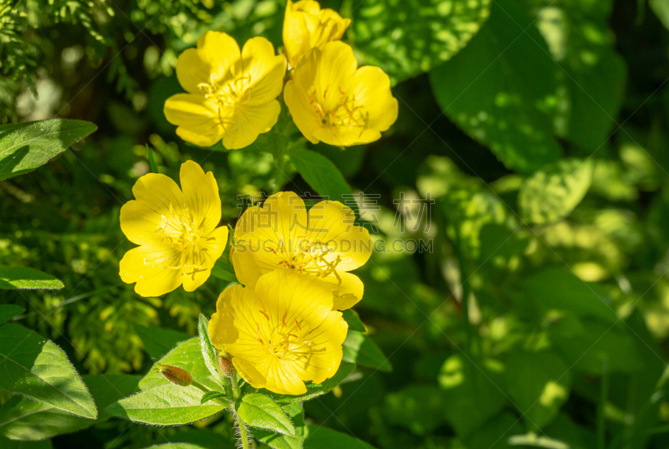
width of the yellow flower at (279, 332)?
[A] 2.9 inches
[B] 1.8 inches
[B]
width of the small green leaflet at (165, 406)?
0.5 inches.
Next: overall length of the small green leaflet at (165, 406).
[A] 1.6 inches
[B] 3.5 inches
[A]
